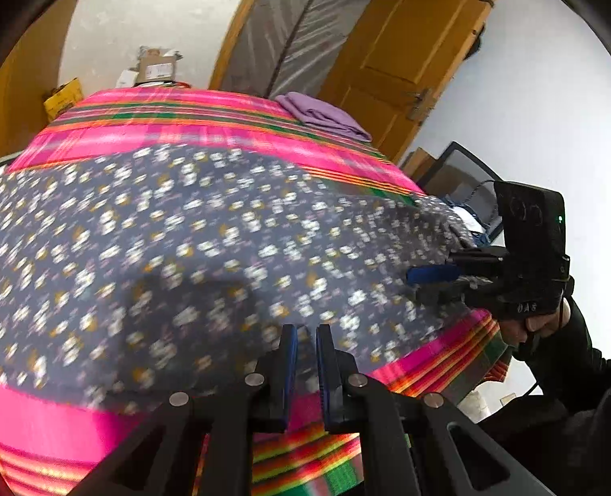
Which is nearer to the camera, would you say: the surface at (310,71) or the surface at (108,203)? The surface at (108,203)
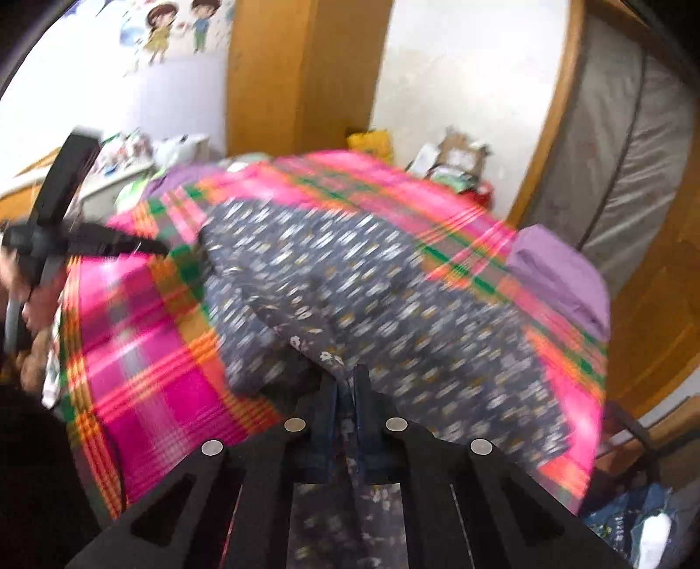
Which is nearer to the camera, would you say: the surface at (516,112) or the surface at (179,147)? The surface at (516,112)
